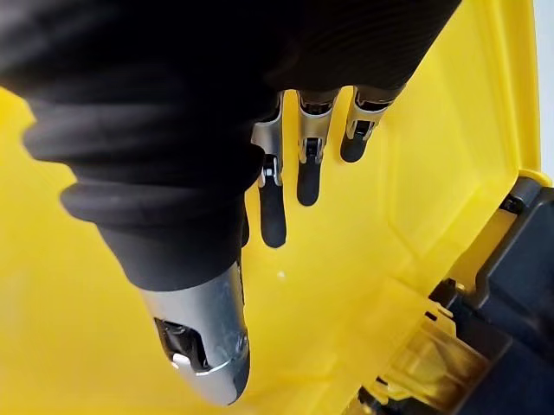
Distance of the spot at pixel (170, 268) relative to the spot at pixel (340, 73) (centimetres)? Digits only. 7.3
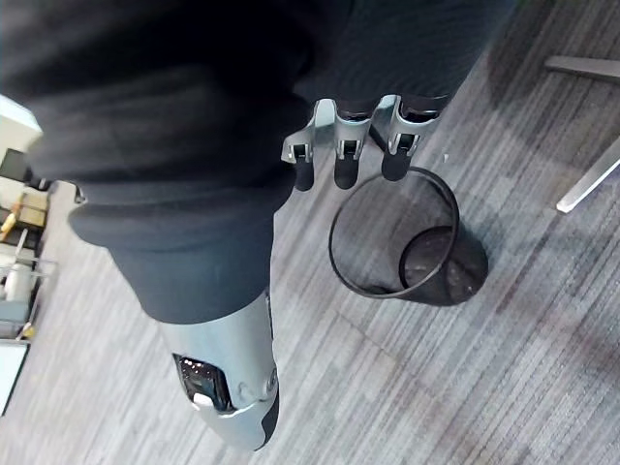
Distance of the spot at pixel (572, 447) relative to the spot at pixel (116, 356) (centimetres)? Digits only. 192.6
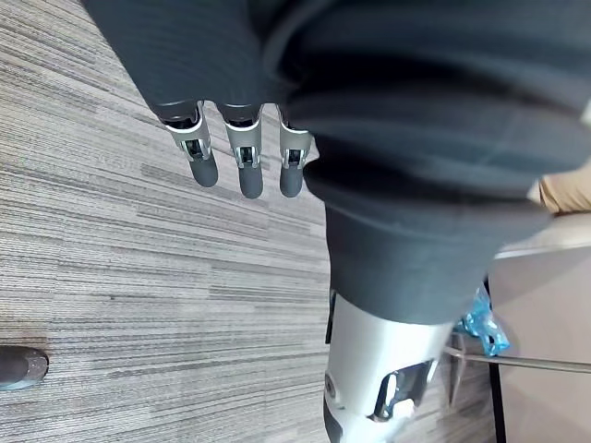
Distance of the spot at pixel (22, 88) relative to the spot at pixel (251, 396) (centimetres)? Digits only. 78.7
